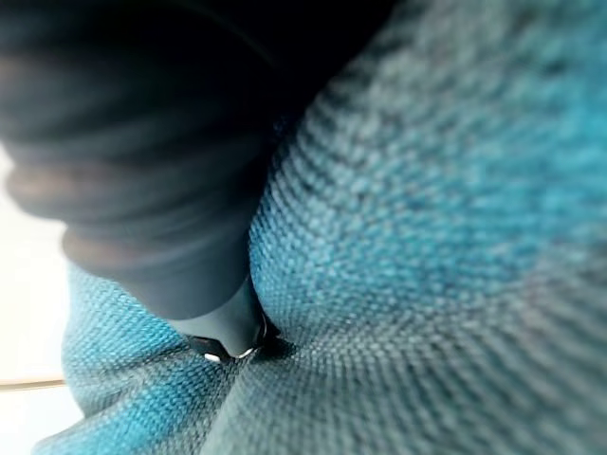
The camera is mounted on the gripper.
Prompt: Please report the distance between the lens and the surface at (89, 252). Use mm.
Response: Around 65 mm

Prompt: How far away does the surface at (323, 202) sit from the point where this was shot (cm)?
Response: Around 5.6 cm

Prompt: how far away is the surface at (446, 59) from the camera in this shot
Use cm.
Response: Around 4.3 cm

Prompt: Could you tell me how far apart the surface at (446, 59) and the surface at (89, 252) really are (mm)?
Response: Around 78 mm

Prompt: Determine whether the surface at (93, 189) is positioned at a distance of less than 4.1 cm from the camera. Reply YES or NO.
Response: NO

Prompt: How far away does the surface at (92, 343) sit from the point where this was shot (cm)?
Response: Around 9.0 cm

